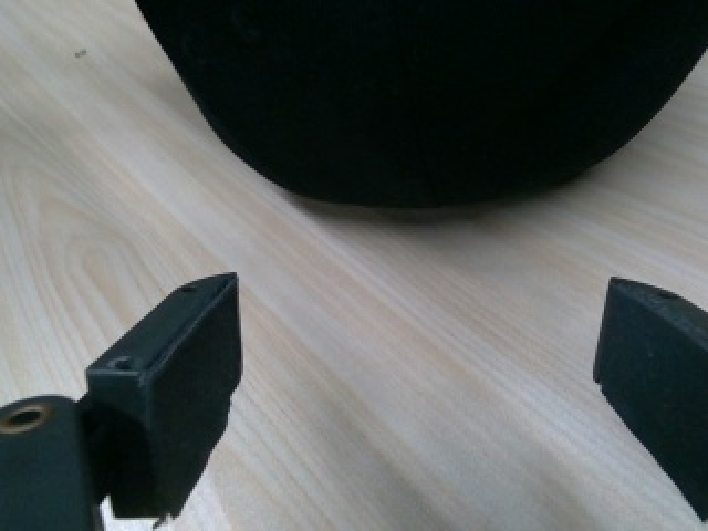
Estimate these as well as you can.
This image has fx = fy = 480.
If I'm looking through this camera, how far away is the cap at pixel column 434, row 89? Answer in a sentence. The distance between the lens and the cap at pixel column 434, row 89 is 12.0 centimetres.
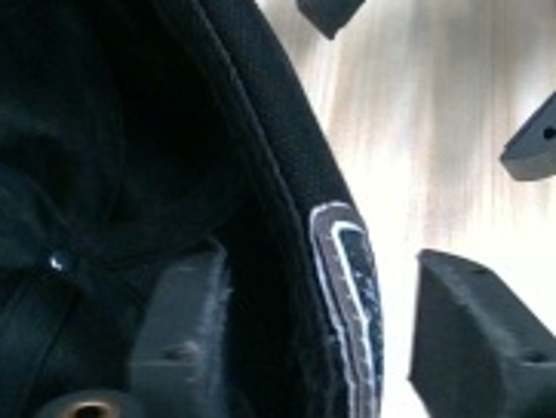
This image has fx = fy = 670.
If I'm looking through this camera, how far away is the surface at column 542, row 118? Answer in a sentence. The distance between the lens and the surface at column 542, row 118 is 16.0 centimetres.
